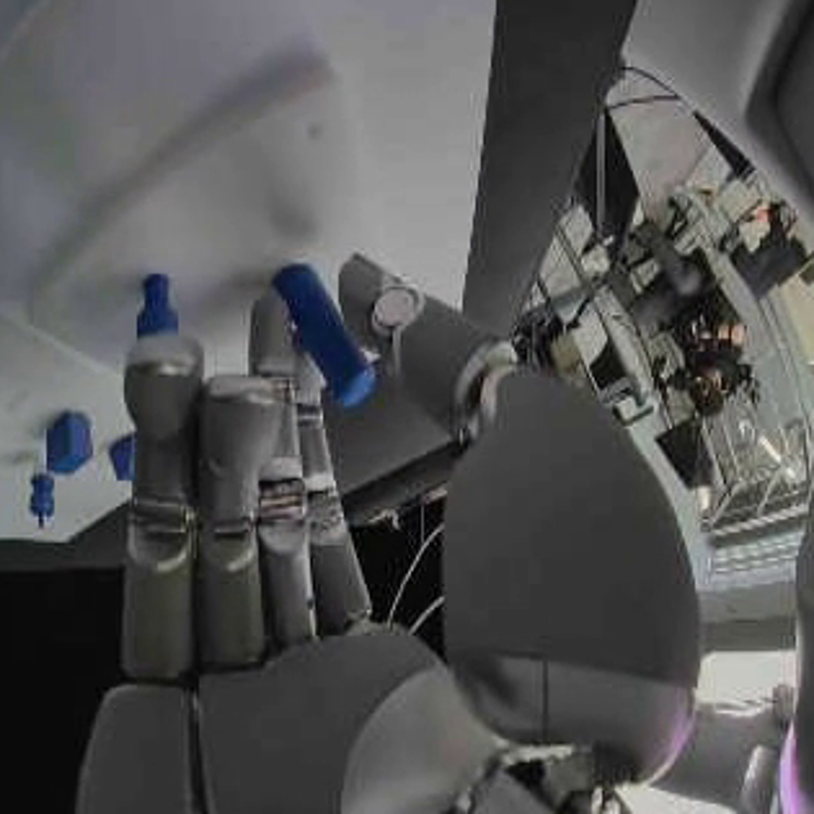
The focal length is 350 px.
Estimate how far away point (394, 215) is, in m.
0.13
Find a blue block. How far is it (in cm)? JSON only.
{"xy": [68, 443], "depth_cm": 11.3}
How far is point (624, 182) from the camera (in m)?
0.84
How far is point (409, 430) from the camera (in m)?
0.42
